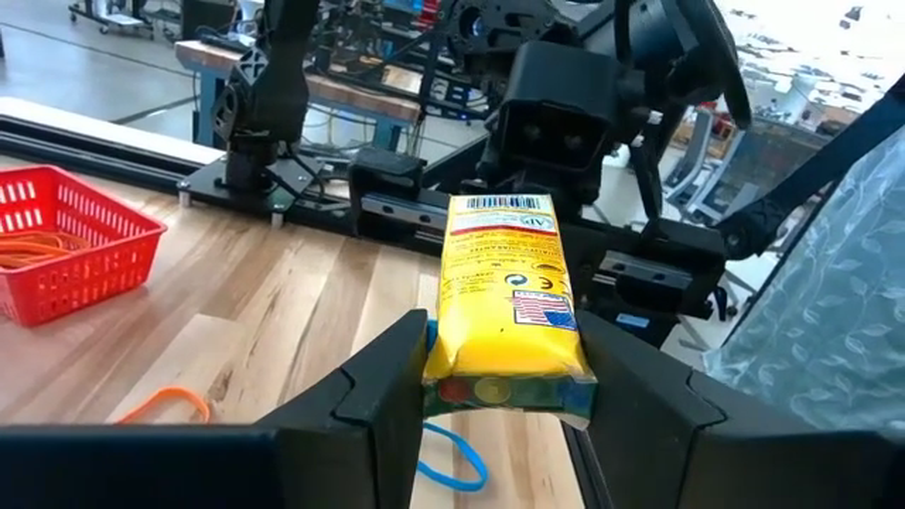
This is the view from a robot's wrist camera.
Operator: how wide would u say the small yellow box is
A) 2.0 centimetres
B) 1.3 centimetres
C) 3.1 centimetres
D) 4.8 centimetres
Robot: C
